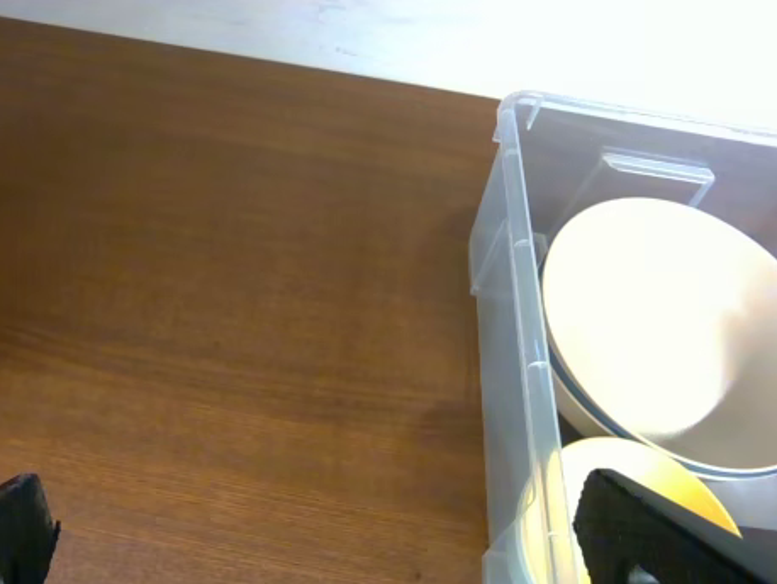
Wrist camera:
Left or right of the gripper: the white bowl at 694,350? right
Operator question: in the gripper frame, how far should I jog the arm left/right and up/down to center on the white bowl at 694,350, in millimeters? right: 286 / down: 142
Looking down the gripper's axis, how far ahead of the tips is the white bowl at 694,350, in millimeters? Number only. 291
